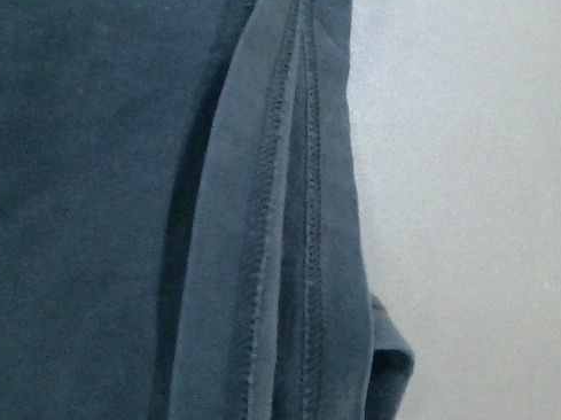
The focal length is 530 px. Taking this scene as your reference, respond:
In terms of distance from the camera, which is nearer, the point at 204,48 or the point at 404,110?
the point at 204,48

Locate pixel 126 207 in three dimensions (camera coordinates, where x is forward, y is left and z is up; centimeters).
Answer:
(16.8, 4.9, 0.1)

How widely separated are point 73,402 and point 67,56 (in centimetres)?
10.8

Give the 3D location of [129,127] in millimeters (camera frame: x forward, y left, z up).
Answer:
(175, 50, 27)

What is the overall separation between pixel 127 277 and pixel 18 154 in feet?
0.165

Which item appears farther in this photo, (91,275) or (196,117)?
(196,117)

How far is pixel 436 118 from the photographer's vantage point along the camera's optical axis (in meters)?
0.218

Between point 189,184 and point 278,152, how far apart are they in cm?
3.1

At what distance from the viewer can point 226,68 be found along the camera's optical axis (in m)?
0.189

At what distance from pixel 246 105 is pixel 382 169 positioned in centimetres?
6.1

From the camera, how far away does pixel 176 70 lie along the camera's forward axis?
184mm

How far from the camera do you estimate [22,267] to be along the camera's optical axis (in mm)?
155

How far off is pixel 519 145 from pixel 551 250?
0.046 meters

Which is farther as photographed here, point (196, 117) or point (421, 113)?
point (421, 113)

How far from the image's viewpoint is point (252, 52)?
18.5 centimetres

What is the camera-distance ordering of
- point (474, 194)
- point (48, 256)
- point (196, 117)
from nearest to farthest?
point (48, 256) < point (196, 117) < point (474, 194)

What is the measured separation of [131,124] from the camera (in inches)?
6.92

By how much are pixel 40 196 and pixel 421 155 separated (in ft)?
0.458

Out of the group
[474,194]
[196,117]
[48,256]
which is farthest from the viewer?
[474,194]

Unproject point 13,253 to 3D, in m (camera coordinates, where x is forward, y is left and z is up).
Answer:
(0.156, 0.079, -0.013)

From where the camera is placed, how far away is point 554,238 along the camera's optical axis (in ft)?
0.720

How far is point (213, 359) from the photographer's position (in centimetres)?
15.4

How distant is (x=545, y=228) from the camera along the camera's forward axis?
0.219 m
